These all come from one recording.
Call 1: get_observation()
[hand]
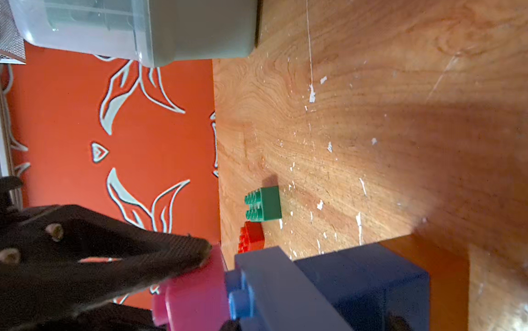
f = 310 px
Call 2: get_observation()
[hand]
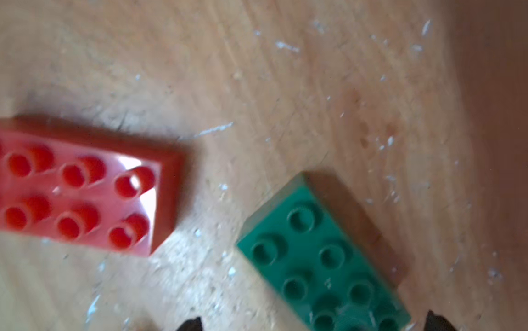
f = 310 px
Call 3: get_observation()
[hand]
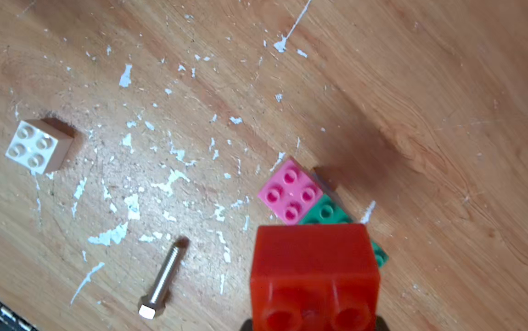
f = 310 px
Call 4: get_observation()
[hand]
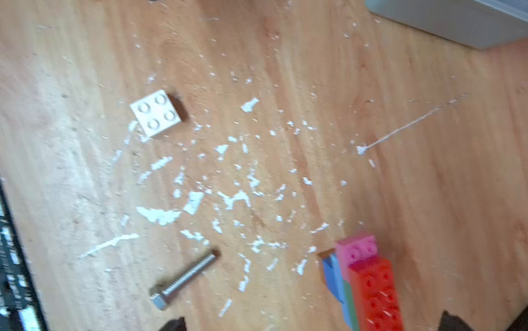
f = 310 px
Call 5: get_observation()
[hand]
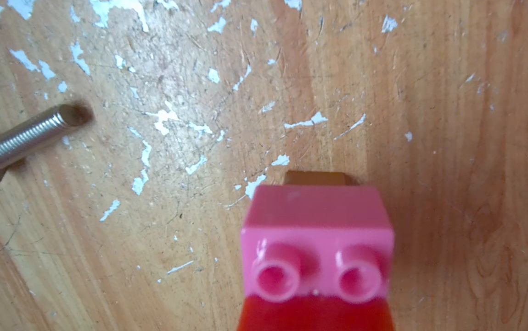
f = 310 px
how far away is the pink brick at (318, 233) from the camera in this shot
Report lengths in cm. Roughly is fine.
7 cm

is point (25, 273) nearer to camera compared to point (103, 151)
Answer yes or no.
no

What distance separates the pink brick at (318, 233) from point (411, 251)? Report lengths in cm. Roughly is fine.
13 cm

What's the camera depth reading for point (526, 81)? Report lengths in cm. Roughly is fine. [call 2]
11 cm

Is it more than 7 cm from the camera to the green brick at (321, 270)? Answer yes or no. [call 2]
yes

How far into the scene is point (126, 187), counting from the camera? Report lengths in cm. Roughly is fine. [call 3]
31 cm

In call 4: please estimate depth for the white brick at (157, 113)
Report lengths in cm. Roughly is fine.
31 cm

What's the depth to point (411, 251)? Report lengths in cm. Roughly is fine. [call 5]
17 cm

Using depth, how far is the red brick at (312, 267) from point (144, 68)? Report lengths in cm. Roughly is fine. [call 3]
27 cm

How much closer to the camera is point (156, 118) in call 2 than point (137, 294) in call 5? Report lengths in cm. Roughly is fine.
10 cm

